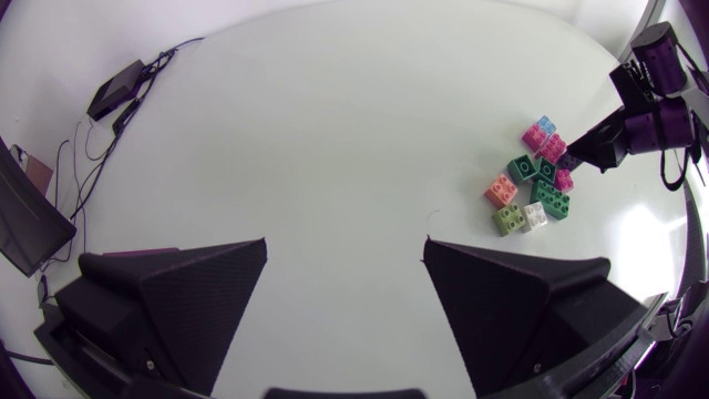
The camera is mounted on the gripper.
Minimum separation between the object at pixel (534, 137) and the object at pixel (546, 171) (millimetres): 20
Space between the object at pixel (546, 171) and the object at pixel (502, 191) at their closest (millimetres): 39
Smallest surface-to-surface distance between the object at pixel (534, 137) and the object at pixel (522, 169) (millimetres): 32
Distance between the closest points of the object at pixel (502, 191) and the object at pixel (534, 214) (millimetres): 20
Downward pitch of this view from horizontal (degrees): 70
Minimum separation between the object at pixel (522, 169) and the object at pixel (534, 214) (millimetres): 31
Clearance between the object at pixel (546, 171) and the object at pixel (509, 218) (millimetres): 57
